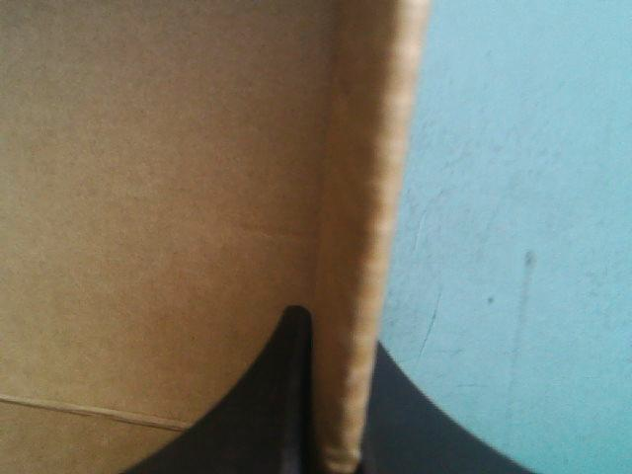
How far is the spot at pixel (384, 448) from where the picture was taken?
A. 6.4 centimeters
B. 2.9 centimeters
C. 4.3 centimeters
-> A
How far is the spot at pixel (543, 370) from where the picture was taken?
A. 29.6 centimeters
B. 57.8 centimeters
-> A
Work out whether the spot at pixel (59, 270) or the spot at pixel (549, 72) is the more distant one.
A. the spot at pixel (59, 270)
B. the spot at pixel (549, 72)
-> B
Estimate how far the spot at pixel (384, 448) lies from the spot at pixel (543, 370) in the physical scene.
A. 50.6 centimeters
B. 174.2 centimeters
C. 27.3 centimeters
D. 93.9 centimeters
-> C
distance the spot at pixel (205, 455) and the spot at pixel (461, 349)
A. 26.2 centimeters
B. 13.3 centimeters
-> A
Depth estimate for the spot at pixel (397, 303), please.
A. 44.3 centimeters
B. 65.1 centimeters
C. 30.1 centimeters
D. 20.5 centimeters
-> C
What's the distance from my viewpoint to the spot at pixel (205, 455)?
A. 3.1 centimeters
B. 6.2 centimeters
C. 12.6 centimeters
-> B
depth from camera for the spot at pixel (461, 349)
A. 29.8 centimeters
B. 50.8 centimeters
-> A
